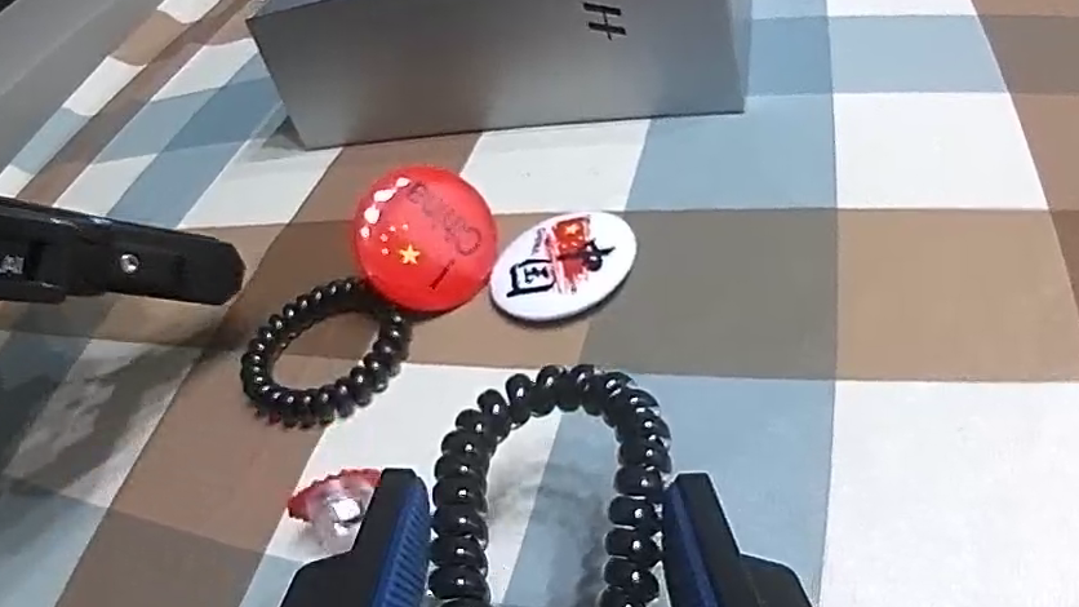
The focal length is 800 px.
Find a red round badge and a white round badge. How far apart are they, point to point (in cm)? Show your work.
Red round badge: pixel (421, 222), depth ≈ 22.4 cm
White round badge: pixel (558, 269), depth ≈ 21.6 cm
Offset in the image plane ≈ 4.1 cm
Depth offset = 22.4 - 21.6 = 0.8 cm
Total distance = √(offset in the image plane² + depth offset²) = √(4.1² + 0.8²) = 4.2 cm
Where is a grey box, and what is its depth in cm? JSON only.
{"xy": [429, 18], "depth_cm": 26.3}
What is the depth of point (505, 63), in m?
0.27
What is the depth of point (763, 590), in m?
0.09
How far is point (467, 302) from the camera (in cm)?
22.6
